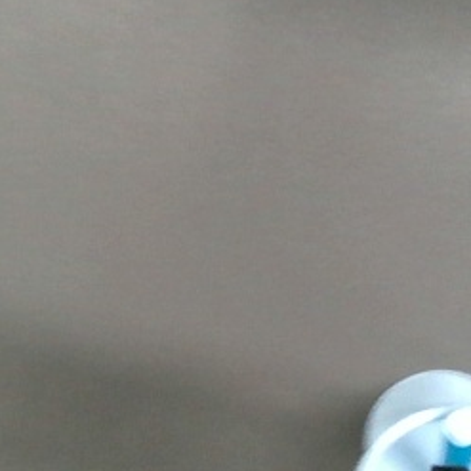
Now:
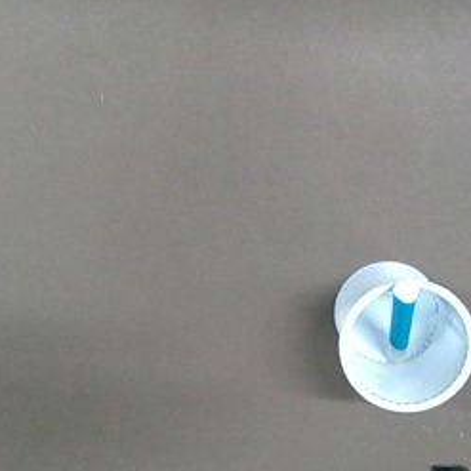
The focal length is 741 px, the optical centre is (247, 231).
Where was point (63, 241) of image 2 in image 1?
[37, 273]
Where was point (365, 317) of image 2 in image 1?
[406, 445]
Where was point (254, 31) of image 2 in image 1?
[314, 39]
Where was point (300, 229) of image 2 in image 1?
[338, 307]
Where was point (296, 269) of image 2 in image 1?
[325, 360]
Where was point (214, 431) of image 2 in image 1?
out of view
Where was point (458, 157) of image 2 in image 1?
out of view
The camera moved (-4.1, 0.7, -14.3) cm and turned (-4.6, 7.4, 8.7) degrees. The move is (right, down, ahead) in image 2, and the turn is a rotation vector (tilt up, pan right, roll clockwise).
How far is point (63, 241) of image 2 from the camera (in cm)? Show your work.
Match in image 1: (37, 273)
Lens distortion: small
With the camera's turn undone = (37, 273) rotated by (4.6, -7.4, -8.7) degrees = (-65, 254)
Parallax in x = -65 - 63 = -128 px
Pixels from centre = -65 - 247 = -312 px
Depth = (focal length · move right - pixels from centre · move ahead) / parallax = (741 · (-4.1) - (-312) · (-14.3)) / (-128) = (-3038.1 - 4461.6) / (-128) = -7499.7 / (-128) = 58.6 cm
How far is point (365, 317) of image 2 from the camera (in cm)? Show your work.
Match in image 1: (406, 445)
Lens distortion: small
With the camera's turn undone = (406, 445) rotated by (4.6, -7.4, -8.7) degrees = (331, 360)
Parallax in y = 360 - 317 = 43 px
Pixels from centre = 360 - 231 = 129 px
Depth = (focal length · move down - pixels from centre · move ahead) / parallax = (741 · 0.7 - 129 · (-14.3)) / 43 = (518.7 - (-1844.7)) / 43 = 2363.4 / 43 = 55.0 cm
